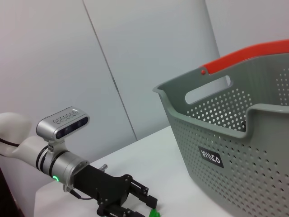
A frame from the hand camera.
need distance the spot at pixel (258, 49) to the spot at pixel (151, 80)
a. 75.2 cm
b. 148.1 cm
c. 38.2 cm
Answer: c
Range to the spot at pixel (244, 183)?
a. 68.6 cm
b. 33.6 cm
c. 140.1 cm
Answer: b
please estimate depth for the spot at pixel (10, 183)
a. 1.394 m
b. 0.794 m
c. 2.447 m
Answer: b
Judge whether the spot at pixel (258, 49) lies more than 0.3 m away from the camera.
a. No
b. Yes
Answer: b
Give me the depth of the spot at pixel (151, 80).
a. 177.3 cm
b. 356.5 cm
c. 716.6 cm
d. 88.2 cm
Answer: d
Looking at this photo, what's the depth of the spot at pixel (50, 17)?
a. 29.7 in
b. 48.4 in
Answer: a
